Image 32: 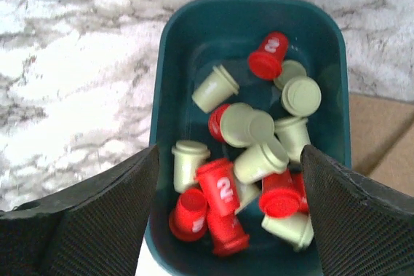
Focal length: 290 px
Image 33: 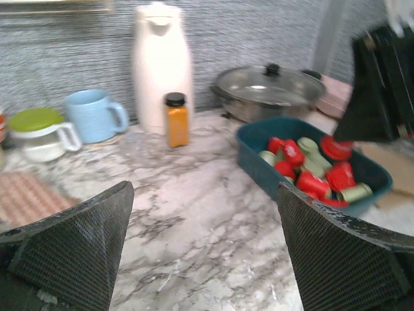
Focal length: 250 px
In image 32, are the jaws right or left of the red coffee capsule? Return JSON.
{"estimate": "left"}
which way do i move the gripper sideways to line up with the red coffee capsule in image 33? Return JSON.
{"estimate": "right"}
